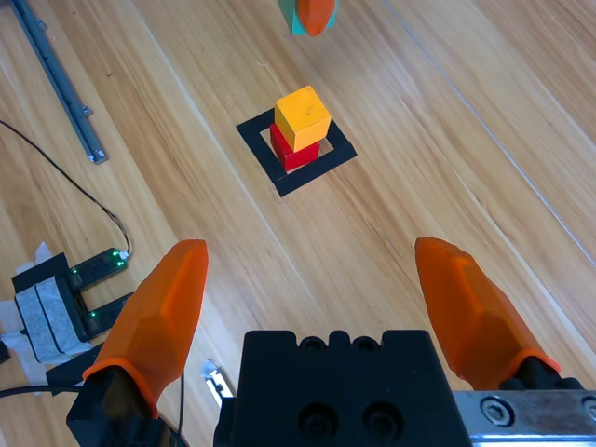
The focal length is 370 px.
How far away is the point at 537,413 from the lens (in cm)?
7.3

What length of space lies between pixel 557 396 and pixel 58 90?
50.6 cm

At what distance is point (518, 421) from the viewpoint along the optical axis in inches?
2.81

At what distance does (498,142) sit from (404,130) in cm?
11.5

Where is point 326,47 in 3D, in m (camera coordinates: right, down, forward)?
(0.036, -0.231, 0.456)

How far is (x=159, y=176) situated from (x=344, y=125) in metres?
0.219

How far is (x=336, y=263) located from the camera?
39.0 centimetres

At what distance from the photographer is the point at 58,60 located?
0.435 m

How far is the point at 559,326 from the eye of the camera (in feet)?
1.252

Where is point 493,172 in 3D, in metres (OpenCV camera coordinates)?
(0.227, -0.068, 0.422)

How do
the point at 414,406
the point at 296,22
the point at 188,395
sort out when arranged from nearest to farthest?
the point at 414,406
the point at 296,22
the point at 188,395

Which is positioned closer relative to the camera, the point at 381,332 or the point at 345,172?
the point at 381,332

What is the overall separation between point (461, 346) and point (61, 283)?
1.226 ft

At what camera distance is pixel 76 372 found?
0.350 meters

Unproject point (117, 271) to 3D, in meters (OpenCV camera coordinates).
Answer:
(-0.187, 0.042, 0.378)

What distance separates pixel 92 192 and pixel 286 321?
0.254 meters

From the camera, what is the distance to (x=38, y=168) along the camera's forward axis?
0.402m

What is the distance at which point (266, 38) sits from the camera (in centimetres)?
45.6

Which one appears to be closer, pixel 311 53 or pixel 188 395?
pixel 188 395

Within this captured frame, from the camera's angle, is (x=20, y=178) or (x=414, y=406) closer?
(x=414, y=406)

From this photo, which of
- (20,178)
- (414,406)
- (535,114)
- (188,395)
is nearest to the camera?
(414,406)

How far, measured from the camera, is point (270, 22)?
1.514ft

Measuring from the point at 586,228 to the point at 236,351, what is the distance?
0.410 meters
